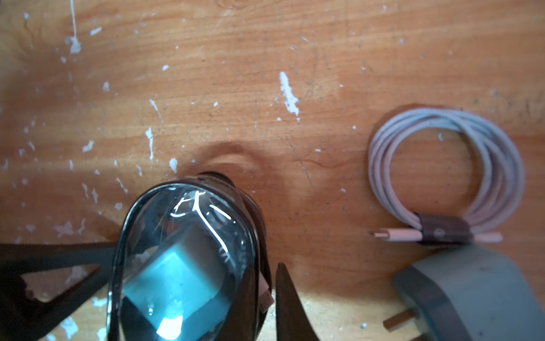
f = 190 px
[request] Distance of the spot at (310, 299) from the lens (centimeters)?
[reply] 11.7
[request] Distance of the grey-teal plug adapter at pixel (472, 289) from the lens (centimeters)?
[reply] 8.3
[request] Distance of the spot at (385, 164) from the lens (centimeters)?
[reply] 10.6
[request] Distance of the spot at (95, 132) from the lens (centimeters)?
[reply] 14.5
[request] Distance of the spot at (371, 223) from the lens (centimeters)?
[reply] 11.4
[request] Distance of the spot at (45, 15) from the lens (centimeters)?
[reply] 15.7
